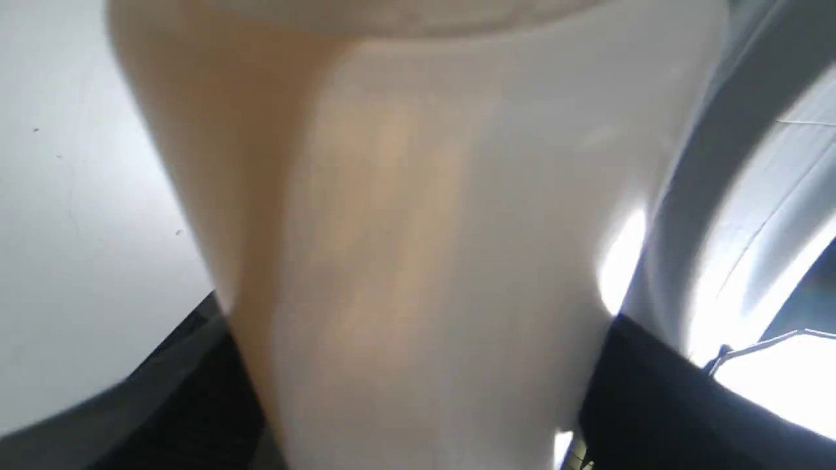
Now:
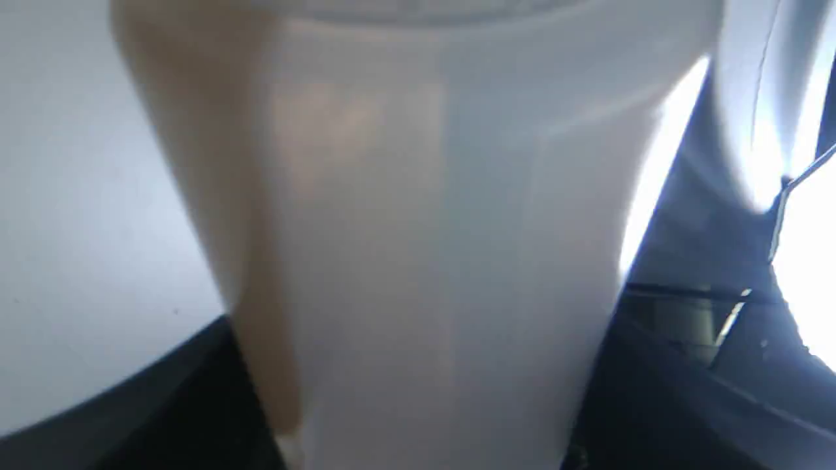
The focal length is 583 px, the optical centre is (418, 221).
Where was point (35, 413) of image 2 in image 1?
[10, 278]
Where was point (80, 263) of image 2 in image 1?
[122, 149]
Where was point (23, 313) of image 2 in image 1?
[51, 174]
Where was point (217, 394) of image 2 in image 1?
on the gripper
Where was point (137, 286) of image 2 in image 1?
[157, 195]
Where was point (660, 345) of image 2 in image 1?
on the gripper
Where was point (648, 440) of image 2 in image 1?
on the gripper
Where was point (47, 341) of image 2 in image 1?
[57, 211]
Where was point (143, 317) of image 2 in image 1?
[147, 227]
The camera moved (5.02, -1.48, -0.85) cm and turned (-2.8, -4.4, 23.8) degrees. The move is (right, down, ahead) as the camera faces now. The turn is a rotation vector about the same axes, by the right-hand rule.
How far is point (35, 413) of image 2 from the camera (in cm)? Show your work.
In image 1: (10, 278)
Lens distortion: small
Without the rotation = (10, 278) rotated by (2.8, 4.4, -23.8) degrees = (124, 390)
Shift in x = 124 - 35 = 89 px
Pixels from centre = 124 - 418 = -294 px
Depth = (focal length × move right - pixels from centre × move ahead) / shift = (583 × 5.02 - (-294) × (-0.85)) / 89 = (2926.66 - 249.9) / 89 = 2676.76 / 89 = 30.1 cm
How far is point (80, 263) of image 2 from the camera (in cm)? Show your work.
In image 1: (122, 149)
Lens distortion: small
Without the rotation = (122, 149) rotated by (2.8, 4.4, -23.8) degrees = (165, 237)
Shift in x = 165 - 80 = 85 px
Pixels from centre = 165 - 418 = -253 px
Depth = (focal length × move right - pixels from centre × move ahead) / shift = (583 × 5.02 - (-253) × (-0.85)) / 85 = (2926.66 - 215.05) / 85 = 2711.61 / 85 = 31.9 cm
